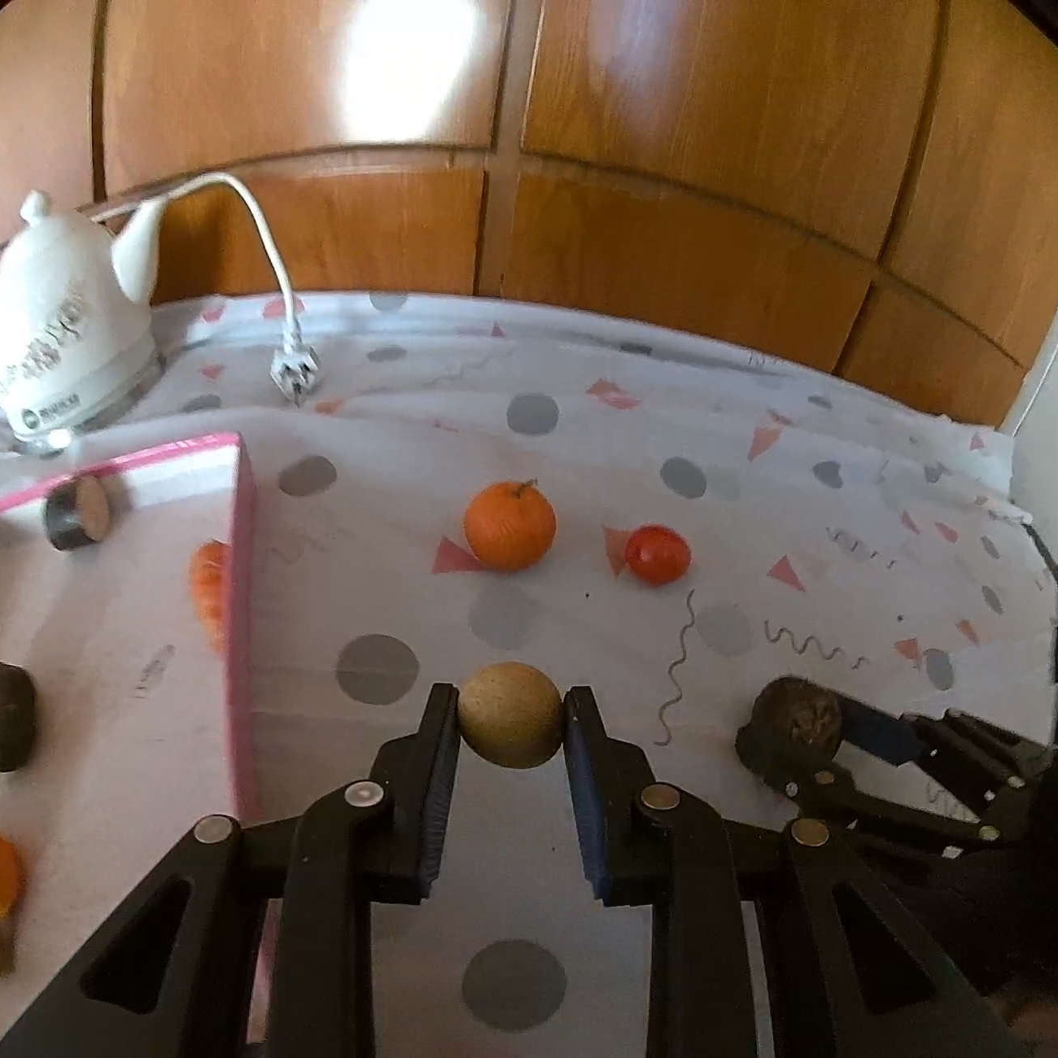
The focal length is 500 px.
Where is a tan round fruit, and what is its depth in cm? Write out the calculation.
Pixel: (510, 706)
Edges: (510, 662), (510, 767)
Size in the image = 767 - 662 = 105 px
Physical size ≈ 2.4 cm
Distance = focal length × physical size / size in the image = 500 × 2.4 / 105 = 11.4 cm
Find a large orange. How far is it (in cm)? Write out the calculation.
Pixel: (510, 523)
Edges: (467, 540), (552, 512)
Size in the image = √((552 - 467)² + (540 - 512)²) = 89 px
Physical size ≈ 3.7 cm
Distance = focal length × physical size / size in the image = 500 × 3.7 / 89 = 20.8 cm
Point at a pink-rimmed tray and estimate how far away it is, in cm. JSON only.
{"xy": [144, 740], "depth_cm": 13.5}
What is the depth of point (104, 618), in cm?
16.4
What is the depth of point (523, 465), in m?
0.27
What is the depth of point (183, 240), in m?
0.30
